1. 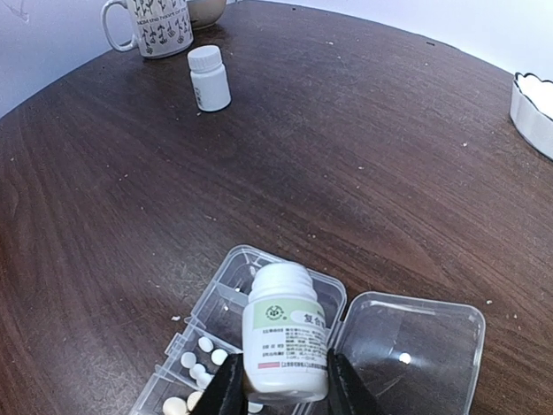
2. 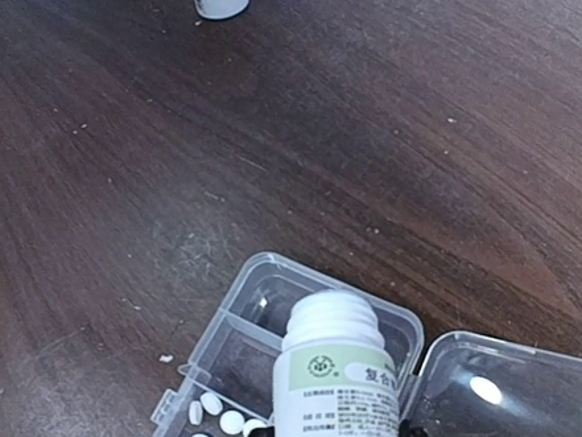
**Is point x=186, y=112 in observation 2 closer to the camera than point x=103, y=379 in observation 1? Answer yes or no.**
No.

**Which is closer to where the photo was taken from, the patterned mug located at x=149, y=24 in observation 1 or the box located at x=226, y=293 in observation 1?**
The box.

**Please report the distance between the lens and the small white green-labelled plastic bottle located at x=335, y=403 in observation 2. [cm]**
8.3 centimeters.

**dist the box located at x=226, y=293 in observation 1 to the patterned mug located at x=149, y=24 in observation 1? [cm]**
38.2 centimeters.

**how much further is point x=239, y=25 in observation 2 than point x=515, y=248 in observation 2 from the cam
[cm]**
8.3 centimeters.

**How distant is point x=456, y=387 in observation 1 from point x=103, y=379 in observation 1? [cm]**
18.6 centimeters.

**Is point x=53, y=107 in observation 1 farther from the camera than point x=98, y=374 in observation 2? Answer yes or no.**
Yes.

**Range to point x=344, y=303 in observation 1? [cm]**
14.0 centimeters.

